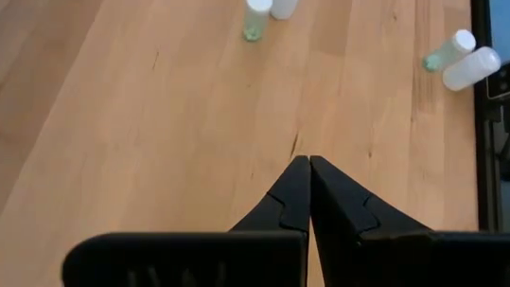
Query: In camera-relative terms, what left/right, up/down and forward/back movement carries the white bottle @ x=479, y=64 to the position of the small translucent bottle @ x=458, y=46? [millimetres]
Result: 24 mm left; 21 mm up; 0 mm back
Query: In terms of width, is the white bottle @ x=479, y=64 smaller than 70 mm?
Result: Yes
